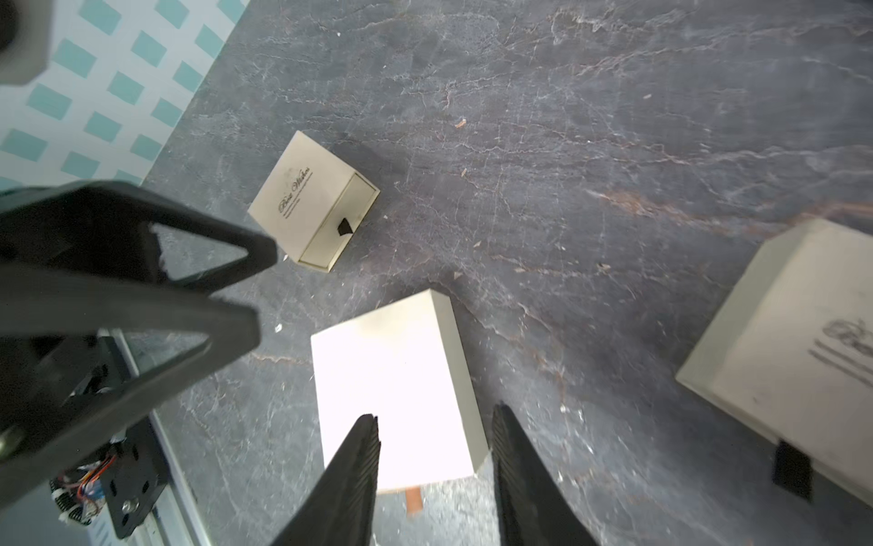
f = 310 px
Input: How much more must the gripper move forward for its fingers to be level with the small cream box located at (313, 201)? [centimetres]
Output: Looks like 16.4cm.
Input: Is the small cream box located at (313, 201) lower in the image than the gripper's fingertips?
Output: No.
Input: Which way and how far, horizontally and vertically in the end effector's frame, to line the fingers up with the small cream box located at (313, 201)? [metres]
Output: Move 0.090m to the left and 0.024m up.
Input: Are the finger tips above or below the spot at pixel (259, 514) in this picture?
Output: In the picture, the finger tips are above the spot at pixel (259, 514).
